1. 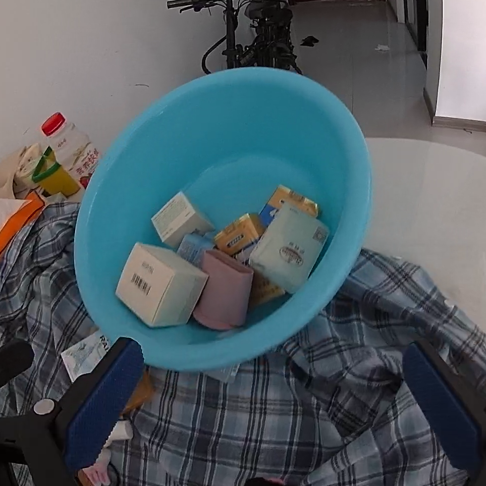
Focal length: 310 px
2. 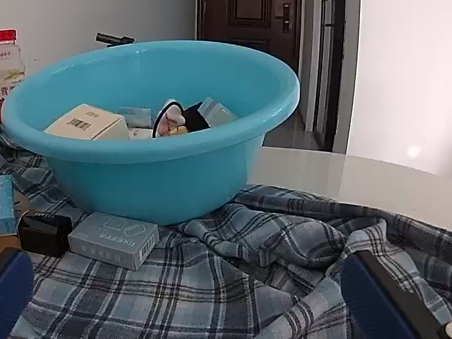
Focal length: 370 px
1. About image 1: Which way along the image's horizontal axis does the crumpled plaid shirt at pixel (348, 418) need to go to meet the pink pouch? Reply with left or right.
Left.
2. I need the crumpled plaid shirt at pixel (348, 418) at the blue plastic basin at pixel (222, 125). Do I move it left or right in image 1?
Left.
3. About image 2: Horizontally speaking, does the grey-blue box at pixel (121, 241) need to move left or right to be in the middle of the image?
Right.
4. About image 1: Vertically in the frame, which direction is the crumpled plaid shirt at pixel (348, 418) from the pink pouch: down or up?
Down.
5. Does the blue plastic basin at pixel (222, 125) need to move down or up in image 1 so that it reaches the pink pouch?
Down.
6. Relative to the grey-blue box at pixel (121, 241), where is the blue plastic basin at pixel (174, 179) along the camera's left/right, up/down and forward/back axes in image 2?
4.3 cm right, 5.0 cm up, 0.7 cm forward.
